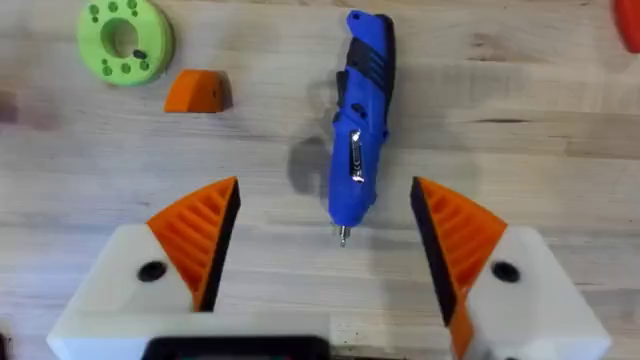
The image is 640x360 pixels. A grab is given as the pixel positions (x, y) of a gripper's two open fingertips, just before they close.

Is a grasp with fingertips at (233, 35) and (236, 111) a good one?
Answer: No

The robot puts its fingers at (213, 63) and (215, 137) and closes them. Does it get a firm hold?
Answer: No

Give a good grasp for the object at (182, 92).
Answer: [[152, 93], [228, 99]]

